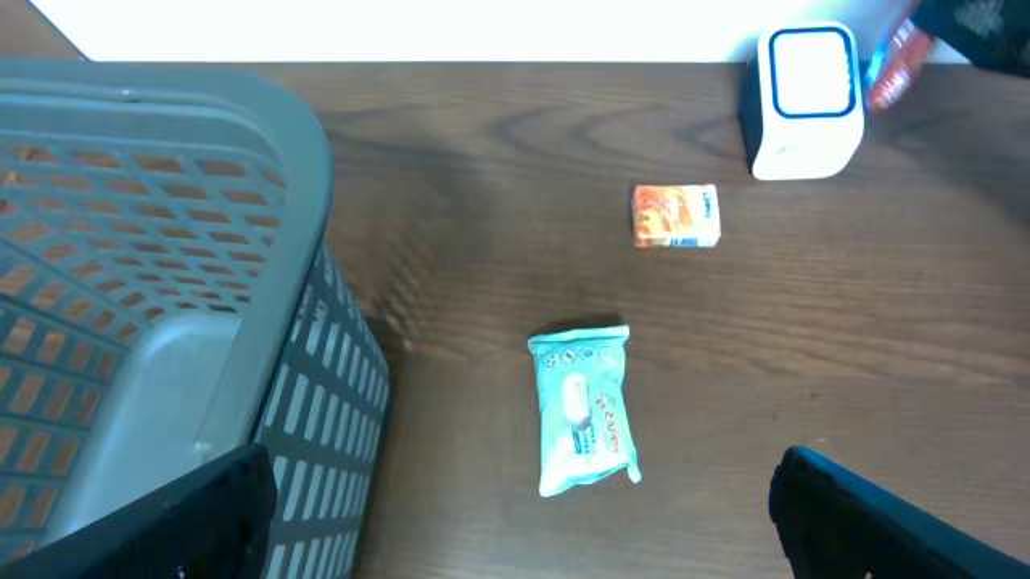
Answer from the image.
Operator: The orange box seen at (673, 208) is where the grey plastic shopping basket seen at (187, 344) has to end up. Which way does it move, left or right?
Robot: right
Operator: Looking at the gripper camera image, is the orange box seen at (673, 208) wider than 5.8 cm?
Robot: yes
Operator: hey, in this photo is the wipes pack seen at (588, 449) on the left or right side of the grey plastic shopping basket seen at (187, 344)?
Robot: right
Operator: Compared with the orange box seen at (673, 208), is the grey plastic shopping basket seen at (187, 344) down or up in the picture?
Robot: down
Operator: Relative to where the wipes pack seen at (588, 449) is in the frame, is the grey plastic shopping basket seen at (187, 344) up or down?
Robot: up
